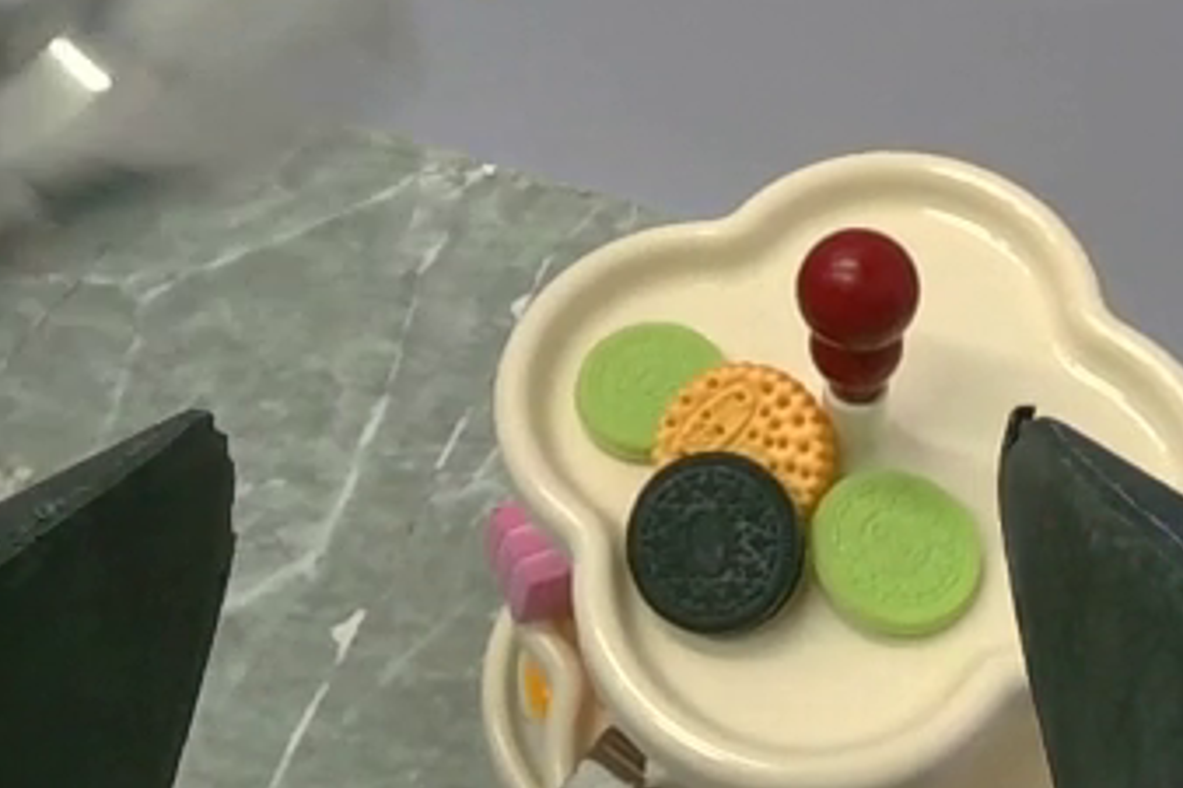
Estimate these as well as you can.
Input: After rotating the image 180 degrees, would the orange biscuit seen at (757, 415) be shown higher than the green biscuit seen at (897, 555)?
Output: no
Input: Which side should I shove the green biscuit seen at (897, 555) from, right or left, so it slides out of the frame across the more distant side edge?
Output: right
